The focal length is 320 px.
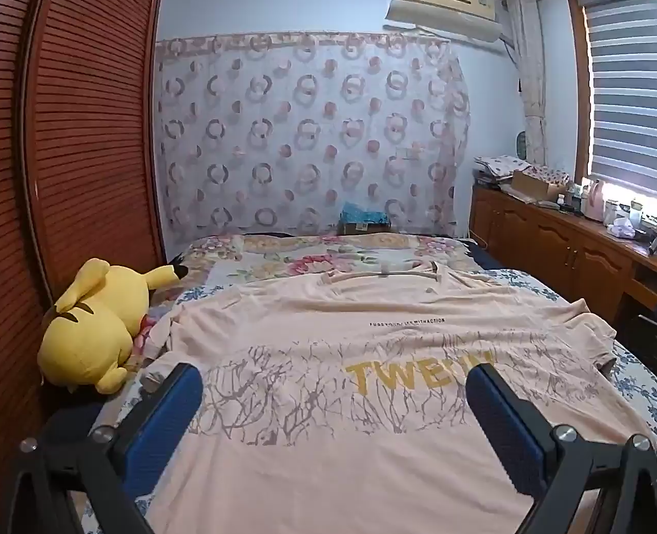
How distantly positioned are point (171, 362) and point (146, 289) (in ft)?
1.833

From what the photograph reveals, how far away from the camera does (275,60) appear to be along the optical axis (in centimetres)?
181.0

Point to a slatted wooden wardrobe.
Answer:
[57, 165]

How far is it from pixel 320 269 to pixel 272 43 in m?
1.670

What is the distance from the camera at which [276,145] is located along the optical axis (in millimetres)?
2042

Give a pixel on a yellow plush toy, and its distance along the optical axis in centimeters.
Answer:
(93, 324), 55.4 centimeters

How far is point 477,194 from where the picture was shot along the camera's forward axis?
222.7cm

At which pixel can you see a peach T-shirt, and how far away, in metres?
[339,447], 0.233 metres

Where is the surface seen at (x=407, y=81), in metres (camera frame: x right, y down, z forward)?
(0.555, -1.326, 1.918)

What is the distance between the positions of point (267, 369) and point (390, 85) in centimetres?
218.2

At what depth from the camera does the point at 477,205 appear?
223.4 cm

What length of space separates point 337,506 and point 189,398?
162mm

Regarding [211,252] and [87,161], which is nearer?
[87,161]

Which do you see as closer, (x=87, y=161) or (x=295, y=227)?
(x=87, y=161)

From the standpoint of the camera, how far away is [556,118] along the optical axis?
160.8 cm

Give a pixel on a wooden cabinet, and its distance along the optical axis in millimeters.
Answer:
(569, 242), 1275 millimeters

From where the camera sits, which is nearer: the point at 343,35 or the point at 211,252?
the point at 211,252

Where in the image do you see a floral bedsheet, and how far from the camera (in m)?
[328, 252], 1.438 m

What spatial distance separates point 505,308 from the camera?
43.8 cm

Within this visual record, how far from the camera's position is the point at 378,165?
215.7cm

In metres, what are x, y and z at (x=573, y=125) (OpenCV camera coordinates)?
(1.617, -0.957, 1.461)

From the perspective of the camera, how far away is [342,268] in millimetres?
1283
